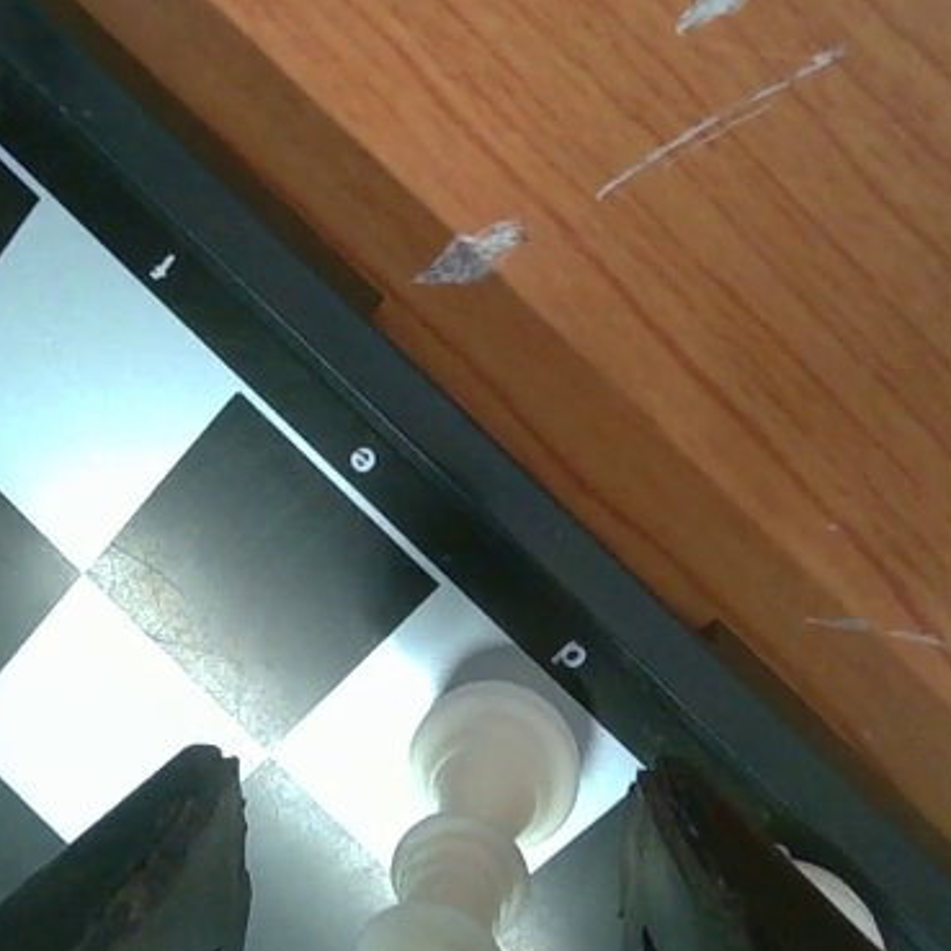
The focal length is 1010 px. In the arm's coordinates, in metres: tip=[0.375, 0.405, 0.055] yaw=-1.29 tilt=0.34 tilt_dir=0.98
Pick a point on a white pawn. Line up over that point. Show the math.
White pawn: at (496, 753)
Where the gripper would land: (442, 807)
Error right in the picture ≈ 0.003 m
Error up in the picture ≈ 0.000 m
Picture right, in the arm's axes = (cos(yaw), sin(yaw)) = (cos(-1.29), sin(-1.29)) = (0.277, -0.961)
Picture up, in the arm's axes = (-sin(yaw), cos(yaw)) = (0.961, 0.277)
Move = error right × picture right + error up × picture up = 0.003 × (0.277, -0.961) + 0.000 × (0.961, 0.277) = (0.001, -0.003) m
Target = tip + move = (0.375, 0.405) + (0.001, -0.003) = (0.376, 0.402) m
Distance to move = √(0.001² + (-0.003)²) = 0.003 m
Lined up before moving (within 0.02 m)? 0.003 < 0.02, so yes
